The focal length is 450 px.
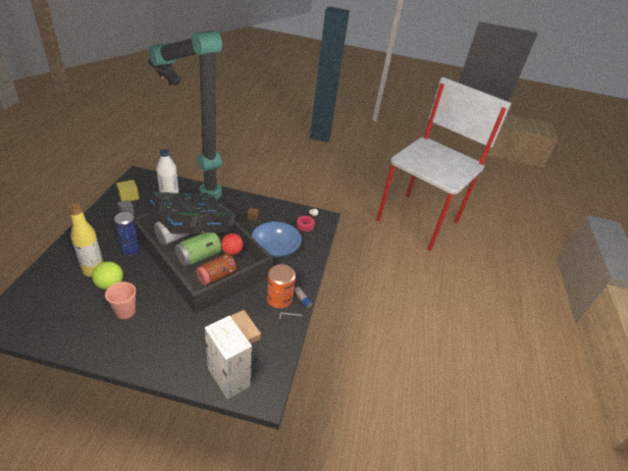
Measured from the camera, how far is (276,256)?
4.525 ft

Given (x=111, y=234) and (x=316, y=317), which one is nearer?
(x=111, y=234)

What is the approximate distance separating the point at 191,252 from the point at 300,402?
3.083ft

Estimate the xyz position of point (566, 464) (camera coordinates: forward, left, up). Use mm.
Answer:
(1836, -1037, -940)

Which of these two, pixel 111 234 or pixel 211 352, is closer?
pixel 211 352

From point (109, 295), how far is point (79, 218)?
0.710ft

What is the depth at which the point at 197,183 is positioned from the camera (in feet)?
5.495

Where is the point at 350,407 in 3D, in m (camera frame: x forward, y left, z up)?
(1.914, -0.157, -0.737)

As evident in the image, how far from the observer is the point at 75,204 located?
116.1 cm

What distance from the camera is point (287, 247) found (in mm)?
1461

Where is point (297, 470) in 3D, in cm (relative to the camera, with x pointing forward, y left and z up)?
(170.0, 6.2, -89.3)

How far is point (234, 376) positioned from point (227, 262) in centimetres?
38.7

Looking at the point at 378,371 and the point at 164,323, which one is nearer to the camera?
the point at 164,323

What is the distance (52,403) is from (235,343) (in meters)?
1.265

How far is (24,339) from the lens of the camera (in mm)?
1113

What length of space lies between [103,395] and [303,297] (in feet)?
3.609

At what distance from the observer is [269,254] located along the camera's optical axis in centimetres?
132.7

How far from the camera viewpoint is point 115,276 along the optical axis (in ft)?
4.017

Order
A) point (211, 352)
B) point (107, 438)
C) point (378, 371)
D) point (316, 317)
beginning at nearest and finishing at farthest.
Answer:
point (211, 352), point (107, 438), point (378, 371), point (316, 317)

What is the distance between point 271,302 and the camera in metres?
1.266

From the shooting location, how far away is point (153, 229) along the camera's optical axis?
144.4cm

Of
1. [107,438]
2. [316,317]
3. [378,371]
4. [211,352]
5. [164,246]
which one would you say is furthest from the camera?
[316,317]

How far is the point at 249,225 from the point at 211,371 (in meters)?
0.574
